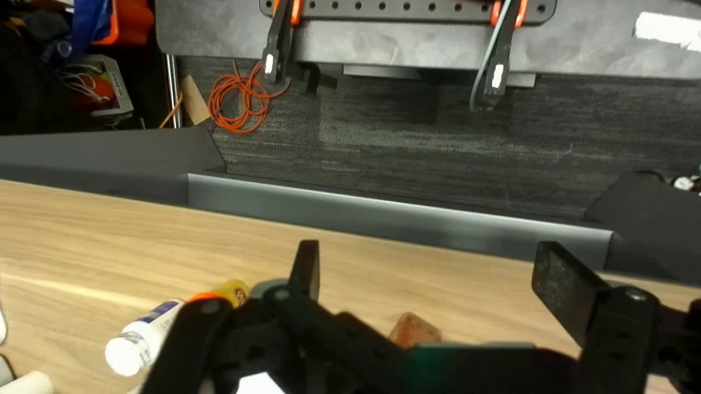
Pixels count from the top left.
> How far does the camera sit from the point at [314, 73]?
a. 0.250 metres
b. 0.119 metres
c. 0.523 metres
c.
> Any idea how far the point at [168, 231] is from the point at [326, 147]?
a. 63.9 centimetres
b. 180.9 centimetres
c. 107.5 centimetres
c.
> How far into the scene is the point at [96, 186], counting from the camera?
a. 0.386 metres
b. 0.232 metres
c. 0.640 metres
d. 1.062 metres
d.
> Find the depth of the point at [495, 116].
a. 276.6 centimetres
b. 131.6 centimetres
b.
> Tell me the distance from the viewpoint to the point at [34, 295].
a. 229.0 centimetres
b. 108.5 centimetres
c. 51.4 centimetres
c.
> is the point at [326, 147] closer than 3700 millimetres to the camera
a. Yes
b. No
a.
